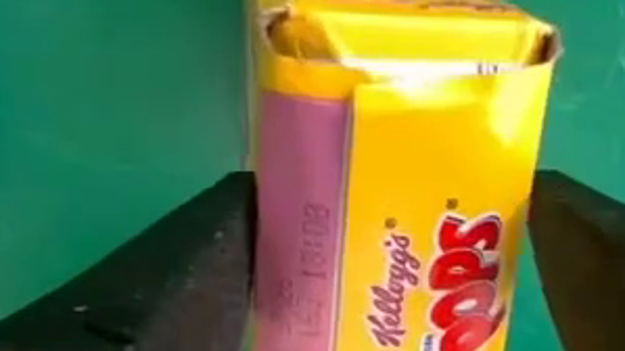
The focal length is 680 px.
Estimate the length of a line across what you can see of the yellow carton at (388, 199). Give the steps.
Physical size ≈ 3.8 cm
Opposite edges: (259, 201), (528, 197)
Size in pixels = √((528 - 259)² + (201 - 197)²) = 269 px
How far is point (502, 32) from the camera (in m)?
0.090
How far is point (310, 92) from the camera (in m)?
0.086
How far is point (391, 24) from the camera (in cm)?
8.8
